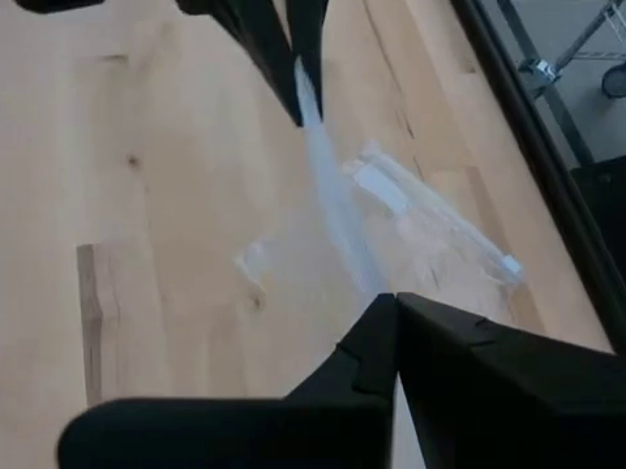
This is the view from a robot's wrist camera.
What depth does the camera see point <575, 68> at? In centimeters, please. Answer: Roughly 149.6 centimeters.
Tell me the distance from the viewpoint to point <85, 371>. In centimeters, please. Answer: 25.2 centimeters from the camera.
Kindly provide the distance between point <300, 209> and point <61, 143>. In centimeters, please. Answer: About 16.9 centimeters apart.
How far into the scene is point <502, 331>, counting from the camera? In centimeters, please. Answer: I'd say 6.9 centimeters.
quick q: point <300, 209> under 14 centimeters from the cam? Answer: No.
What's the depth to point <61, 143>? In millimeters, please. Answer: 305 millimeters.
